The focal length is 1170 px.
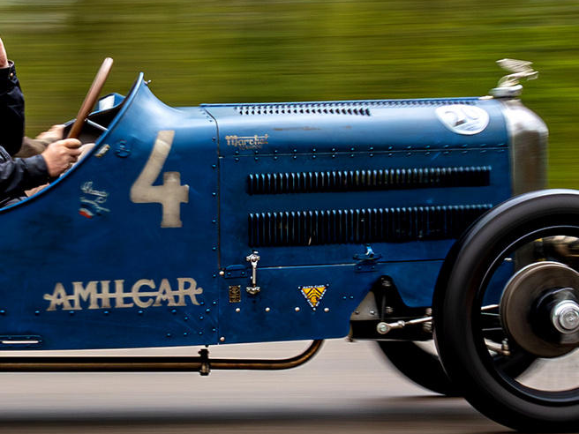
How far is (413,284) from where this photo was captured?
13.9 feet

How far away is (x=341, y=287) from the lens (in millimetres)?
4191

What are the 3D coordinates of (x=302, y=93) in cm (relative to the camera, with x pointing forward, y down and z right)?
(1028, -108, 11)

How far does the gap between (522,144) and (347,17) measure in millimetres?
6230

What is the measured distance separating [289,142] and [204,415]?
1.13 m

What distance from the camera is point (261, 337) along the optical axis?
4.15 metres

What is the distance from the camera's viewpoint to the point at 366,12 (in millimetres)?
10389

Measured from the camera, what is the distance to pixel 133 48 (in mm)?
10172

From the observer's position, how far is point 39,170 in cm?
402

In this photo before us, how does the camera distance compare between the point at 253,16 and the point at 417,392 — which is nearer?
the point at 417,392

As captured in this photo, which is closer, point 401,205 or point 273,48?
point 401,205

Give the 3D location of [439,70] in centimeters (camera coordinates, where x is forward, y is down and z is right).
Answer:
(1041, -129, 131)

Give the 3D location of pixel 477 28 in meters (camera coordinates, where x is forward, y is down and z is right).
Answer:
(10.54, -1.67, 1.66)

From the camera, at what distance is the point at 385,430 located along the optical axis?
4245 millimetres

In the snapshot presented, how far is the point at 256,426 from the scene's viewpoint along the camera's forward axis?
14.3 ft

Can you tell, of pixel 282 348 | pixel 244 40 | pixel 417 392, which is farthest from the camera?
pixel 244 40

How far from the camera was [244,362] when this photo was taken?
406cm

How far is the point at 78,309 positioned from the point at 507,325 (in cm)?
146

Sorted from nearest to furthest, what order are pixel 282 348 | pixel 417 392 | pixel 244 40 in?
1. pixel 417 392
2. pixel 282 348
3. pixel 244 40

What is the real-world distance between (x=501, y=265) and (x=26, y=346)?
5.52ft

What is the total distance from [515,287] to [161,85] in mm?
6481

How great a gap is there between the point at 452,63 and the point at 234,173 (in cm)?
663
